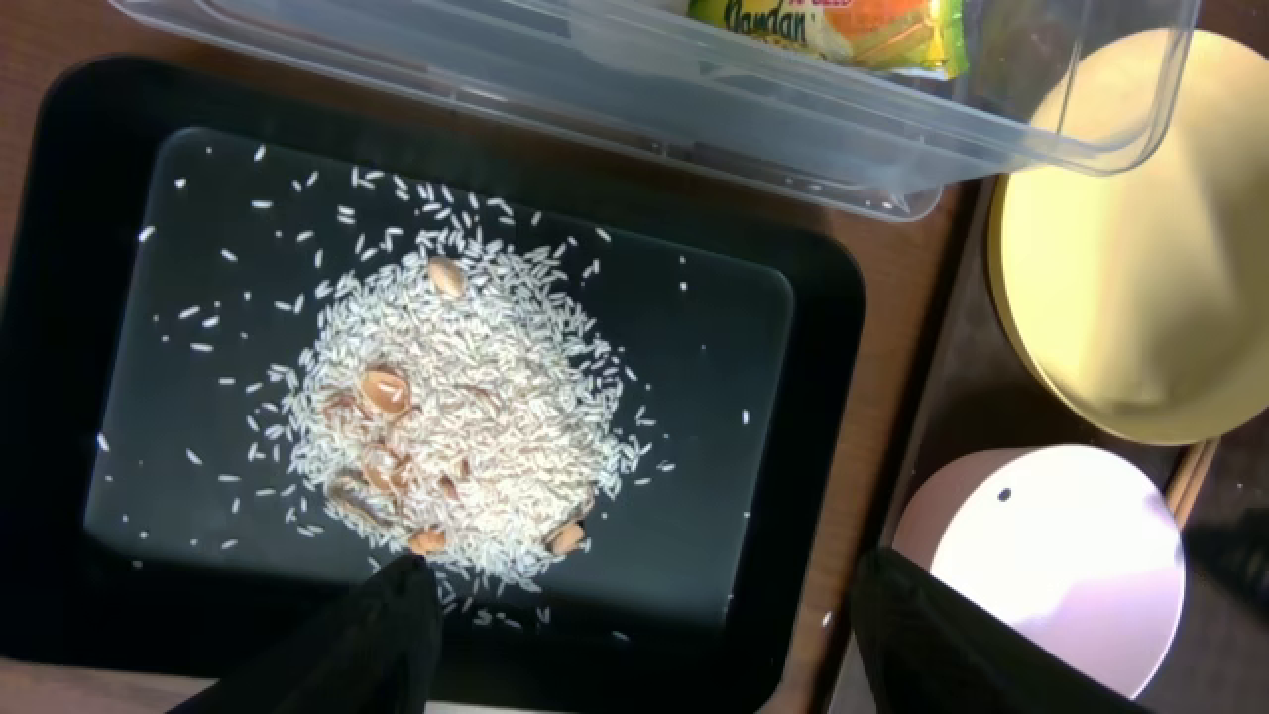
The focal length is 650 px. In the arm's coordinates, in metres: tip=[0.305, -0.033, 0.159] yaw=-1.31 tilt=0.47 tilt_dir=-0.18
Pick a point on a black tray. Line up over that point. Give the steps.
Black tray: pixel (179, 617)
Where the gripper would land: (549, 427)
Gap right in the picture ≈ -0.133 m
Gap up in the picture ≈ -0.066 m
Picture right, in the arm's axes = (cos(yaw), sin(yaw)) = (cos(-1.31), sin(-1.31)) = (0.258, -0.966)
Picture up, in the arm's axes = (-sin(yaw), cos(yaw)) = (0.966, 0.258)
Move = gap right × picture right + gap up × picture up = -0.133 × (0.258, -0.966) + (-0.066) × (0.966, 0.258) = (-0.098, 0.111) m
Target = tip + move = (0.305, -0.033) + (-0.098, 0.111) = (0.207, 0.078) m
Length of the move = √((-0.098)² + 0.111²) = 0.148 m
Lined up to begin with (within 0.02 m)? 0.148 ≥ 0.02, so no
